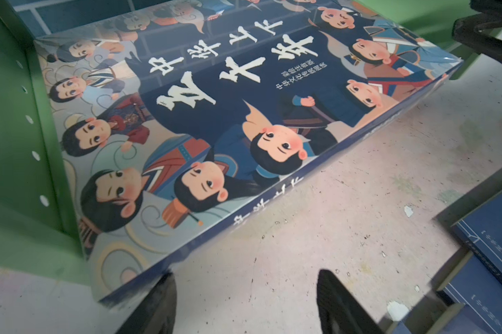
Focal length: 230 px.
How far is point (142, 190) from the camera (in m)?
0.104
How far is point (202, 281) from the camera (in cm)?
21.7
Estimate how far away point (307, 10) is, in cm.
19.4
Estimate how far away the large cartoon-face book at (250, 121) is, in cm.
13.5
